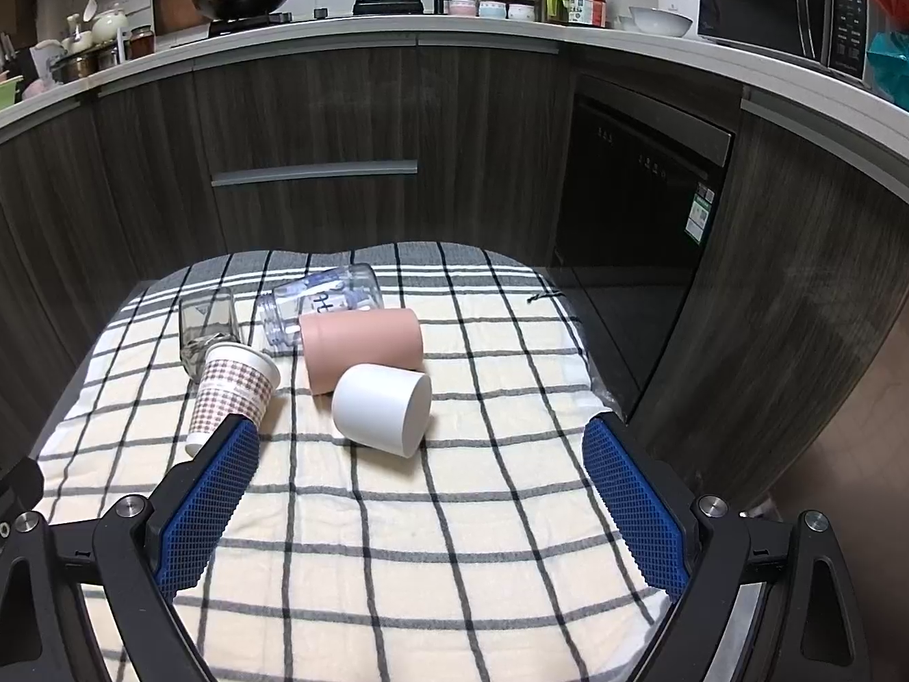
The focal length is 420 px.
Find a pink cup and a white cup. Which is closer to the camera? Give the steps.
Pink cup: pixel (363, 350), depth ≈ 35.3 cm
White cup: pixel (384, 409), depth ≈ 29.6 cm
Compare the depths: 29.6 < 35.3
Closer: white cup
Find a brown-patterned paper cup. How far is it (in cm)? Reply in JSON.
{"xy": [230, 395], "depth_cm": 30.4}
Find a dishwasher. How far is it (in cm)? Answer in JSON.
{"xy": [641, 213], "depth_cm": 68.8}
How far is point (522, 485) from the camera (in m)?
0.300
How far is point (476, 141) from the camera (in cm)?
103.9
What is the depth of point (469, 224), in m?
1.180
